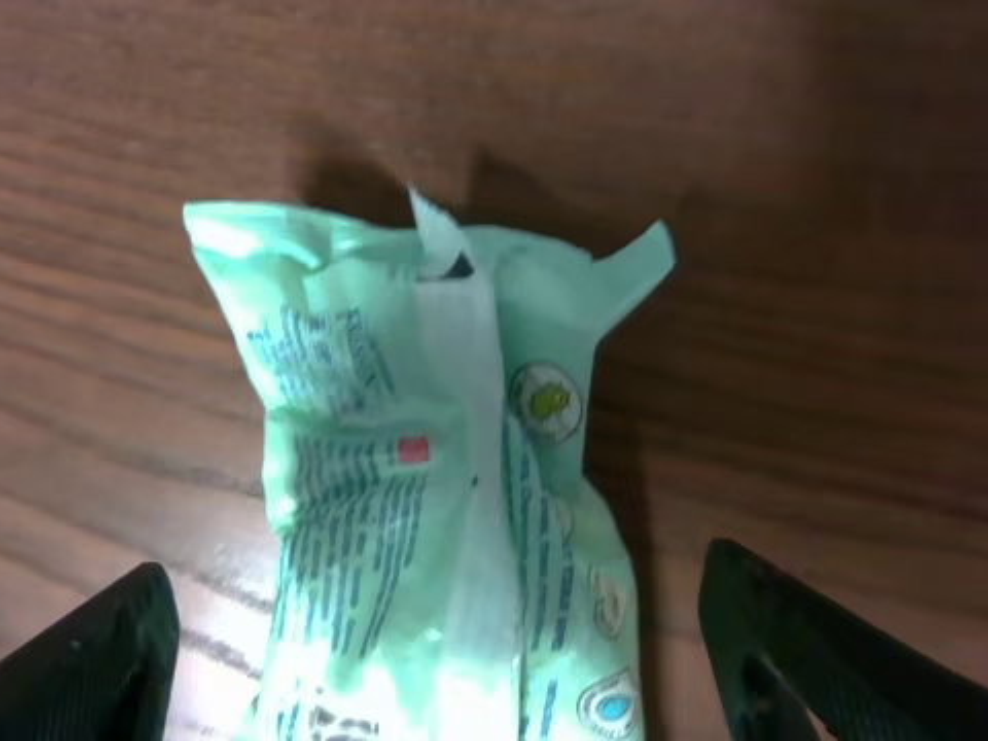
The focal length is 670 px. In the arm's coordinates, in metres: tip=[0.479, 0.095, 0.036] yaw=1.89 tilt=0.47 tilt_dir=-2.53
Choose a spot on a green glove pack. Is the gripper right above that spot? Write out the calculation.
Green glove pack: pixel (420, 330)
Going straight down, the gripper lands at: (431, 588)
Error right in the image ~ -0.002 m
Error up in the image ~ 0.042 m
Image right, in the arm's axes = (cos(yaw), sin(yaw)) = (cos(1.89), sin(1.89)) = (-0.314, 0.949)
Image up, in the arm's axes = (-sin(yaw), cos(yaw)) = (-0.949, -0.314)
Move = error right * image right + error up * image up = -0.002 * (-0.314, 0.949) + 0.042 * (-0.949, -0.314) = (-0.039, -0.015) m
Goal = tip + move = (0.479, 0.095) + (-0.039, -0.015) = (0.440, 0.080) m
Distance to move = sqrt((-0.039)**2 + (-0.015)**2) = 0.042 m
Lined up (within 0.02 m)? 0.042 >= 0.02, so no
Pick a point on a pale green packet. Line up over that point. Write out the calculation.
Pale green packet: pixel (367, 332)
Going straight down, the gripper lands at: (431, 588)
Error right in the image ~ -0.011 m
Error up in the image ~ 0.042 m
Image right, in the arm's axes = (cos(yaw), sin(yaw)) = (cos(1.89), sin(1.89)) = (-0.314, 0.949)
Image up, in the arm's axes = (-sin(yaw), cos(yaw)) = (-0.949, -0.314)
Move = error right * image right + error up * image up = -0.011 * (-0.314, 0.949) + 0.042 * (-0.949, -0.314) = (-0.036, -0.024) m
Goal = tip + move = (0.479, 0.095) + (-0.036, -0.024) = (0.443, 0.071) m
Distance to move = sqrt((-0.036)**2 + (-0.024)**2) = 0.043 m
Lined up before the move (within 0.02 m)? 0.043 >= 0.02, so no
